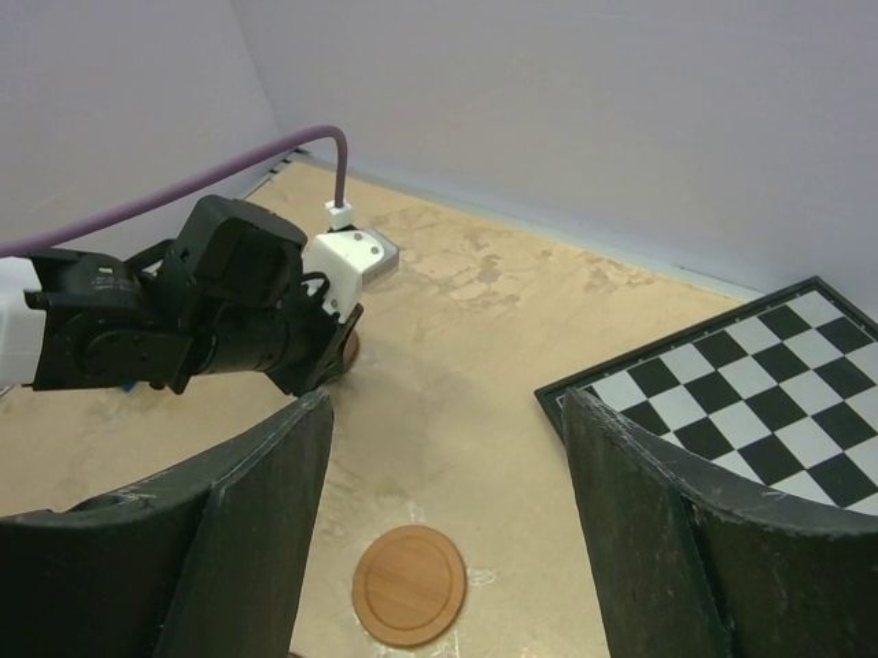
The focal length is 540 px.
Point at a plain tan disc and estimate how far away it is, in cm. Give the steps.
Pixel: (409, 579)
Edge pixels: (353, 586), (465, 586)
Apparent span = 465 − 353 = 112 px
True span ≈ 8.9 cm
Distance = focal length × true span ÷ apparent span = 540 × 8.9 ÷ 112 = 42.9 cm
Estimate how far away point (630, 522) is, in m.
0.095
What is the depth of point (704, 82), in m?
0.466
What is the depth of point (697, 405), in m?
0.465
